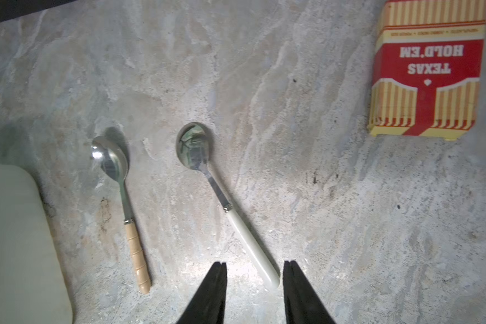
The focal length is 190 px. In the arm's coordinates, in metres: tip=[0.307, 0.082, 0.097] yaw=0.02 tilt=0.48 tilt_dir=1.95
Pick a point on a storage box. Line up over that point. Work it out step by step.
Storage box: at (430, 32)
Where the gripper would land: (267, 218)
Error right in the picture: about 0.120 m
Error up in the picture: about 0.141 m
Picture right, in the arm's axes = (cos(yaw), sin(yaw)) = (cos(0.02), sin(0.02)) = (1.000, 0.020)
Picture up, in the arm's axes = (-sin(yaw), cos(yaw)) = (-0.020, 1.000)
Move = error right * picture right + error up * picture up = 0.120 * (1.000, 0.020) + 0.141 * (-0.020, 1.000) = (0.117, 0.143) m
New position = tip + move = (0.307, 0.082) + (0.117, 0.143) = (0.424, 0.225) m
Length of the move = sqrt(0.117^2 + 0.143^2) = 0.185 m
Lined up before moving (within 0.02 m)? 0.185 >= 0.02, so no
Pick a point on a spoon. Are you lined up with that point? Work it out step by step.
Spoon: at (193, 141)
Where the gripper would land: (267, 218)
Error right in the picture: about -0.076 m
Error up in the picture: about 0.071 m
Picture right, in the arm's axes = (cos(yaw), sin(yaw)) = (cos(0.02), sin(0.02)) = (1.000, 0.020)
Picture up, in the arm's axes = (-sin(yaw), cos(yaw)) = (-0.020, 1.000)
Move = error right * picture right + error up * picture up = -0.076 * (1.000, 0.020) + 0.071 * (-0.020, 1.000) = (-0.077, 0.069) m
New position = tip + move = (0.307, 0.082) + (-0.077, 0.069) = (0.230, 0.151) m
Length of the move = sqrt((-0.077)^2 + 0.069^2) = 0.103 m
Lined up (within 0.02 m)? 0.103 >= 0.02, so no
